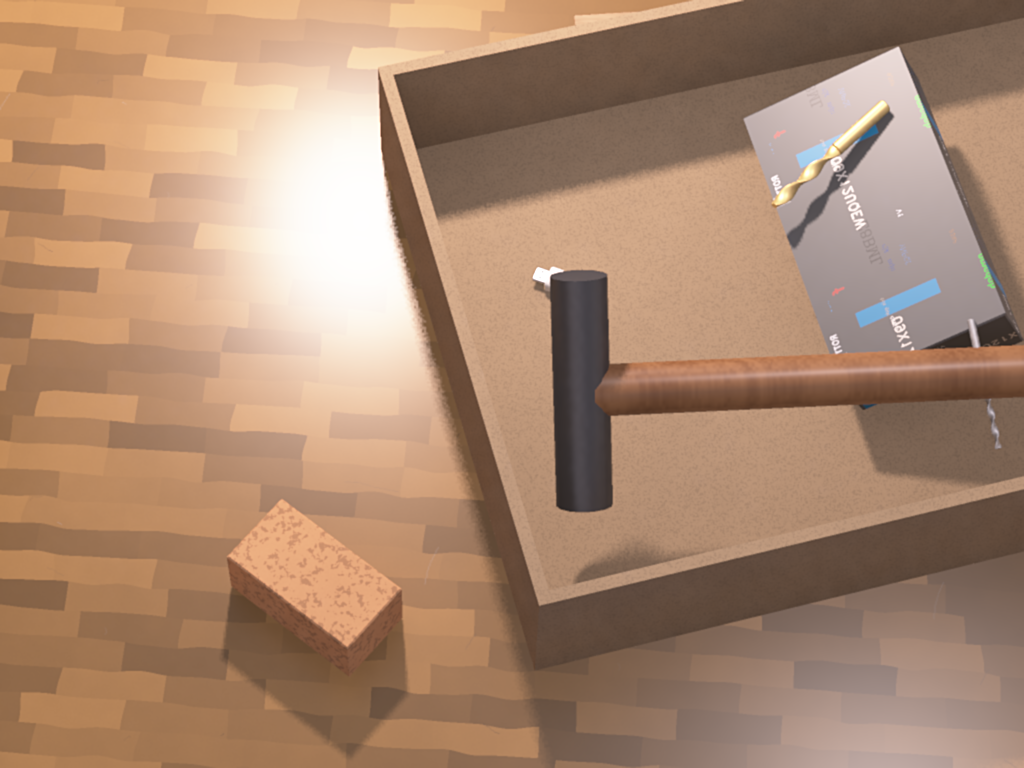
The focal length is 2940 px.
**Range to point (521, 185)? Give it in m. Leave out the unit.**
1.51

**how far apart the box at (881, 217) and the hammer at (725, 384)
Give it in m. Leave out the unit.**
0.14

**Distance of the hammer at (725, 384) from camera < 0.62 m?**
No

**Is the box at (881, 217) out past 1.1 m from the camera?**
Yes

